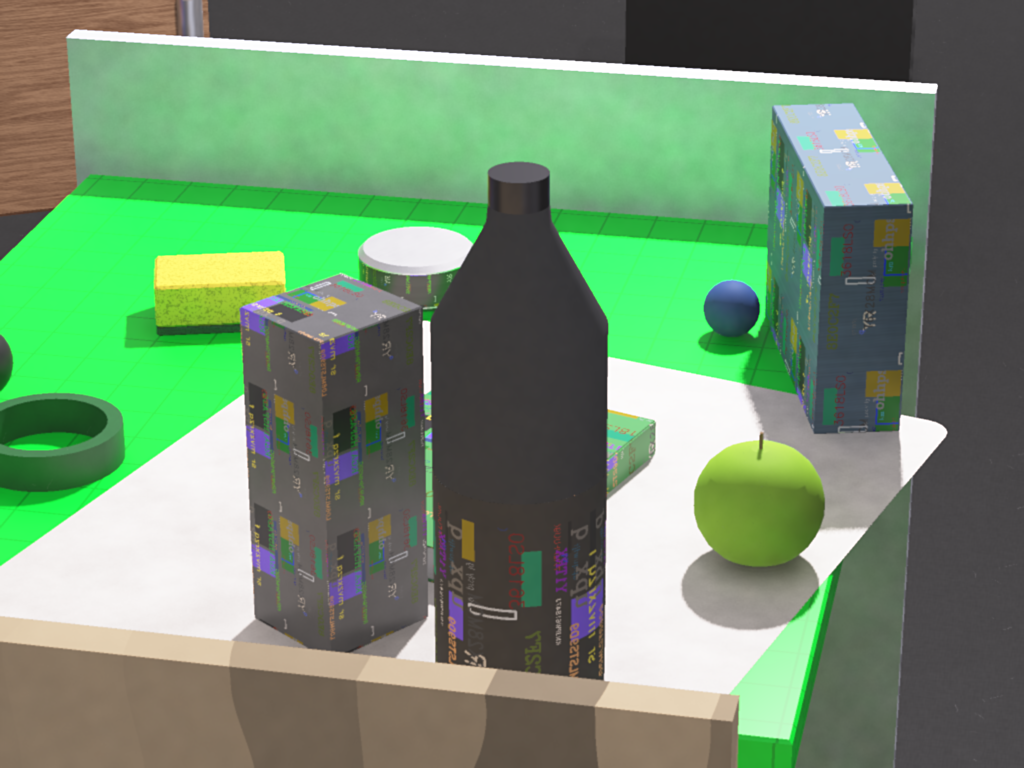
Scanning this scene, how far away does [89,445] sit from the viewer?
172.6cm

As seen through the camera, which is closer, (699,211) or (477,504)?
(477,504)

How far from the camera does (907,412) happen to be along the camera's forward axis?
7.124ft

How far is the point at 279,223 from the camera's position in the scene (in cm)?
213.8

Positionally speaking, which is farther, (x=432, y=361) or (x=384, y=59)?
(x=384, y=59)

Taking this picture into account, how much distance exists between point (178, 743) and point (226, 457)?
0.64m

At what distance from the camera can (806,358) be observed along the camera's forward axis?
1807 millimetres

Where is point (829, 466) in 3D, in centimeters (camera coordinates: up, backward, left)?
(-5.2, -174.9, -19.9)

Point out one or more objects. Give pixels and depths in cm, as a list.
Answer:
- box (336, 462): 148.6 cm
- bottle (520, 446): 134.8 cm

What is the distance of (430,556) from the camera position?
160.8 centimetres

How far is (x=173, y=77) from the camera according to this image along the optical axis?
7.183 feet

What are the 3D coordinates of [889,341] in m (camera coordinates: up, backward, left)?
(0.027, -1.768, -0.239)

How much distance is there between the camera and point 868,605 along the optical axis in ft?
7.37

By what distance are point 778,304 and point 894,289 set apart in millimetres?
165

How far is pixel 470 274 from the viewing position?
1343mm

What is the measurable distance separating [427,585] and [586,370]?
263mm

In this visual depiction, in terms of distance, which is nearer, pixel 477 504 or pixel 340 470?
pixel 477 504

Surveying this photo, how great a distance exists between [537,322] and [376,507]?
0.745ft
